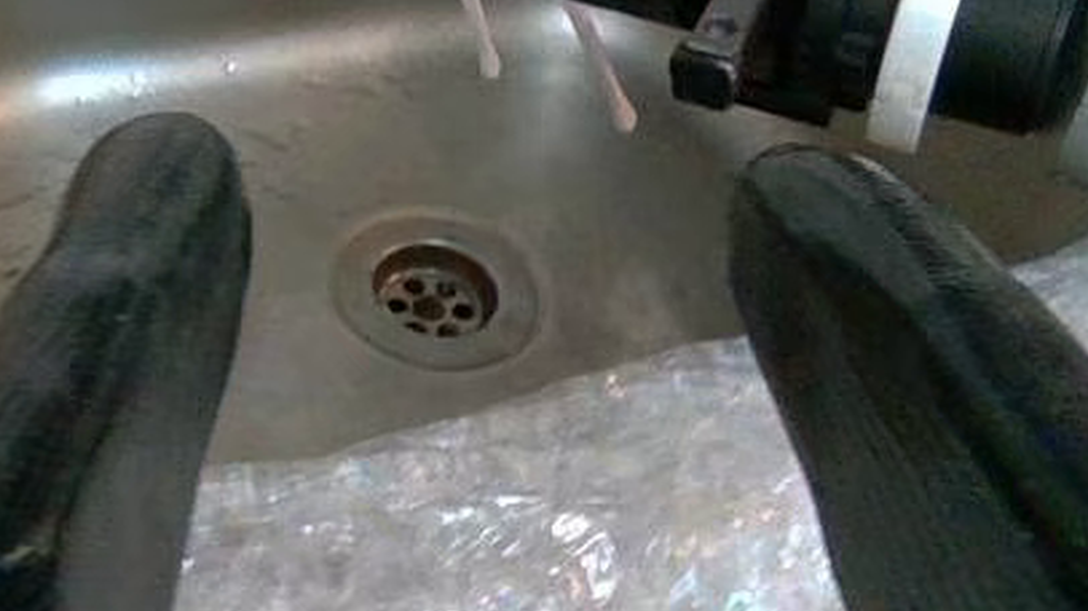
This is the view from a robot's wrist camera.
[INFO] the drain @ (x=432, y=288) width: 8.4 cm.
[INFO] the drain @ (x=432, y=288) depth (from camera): 43.7 cm.
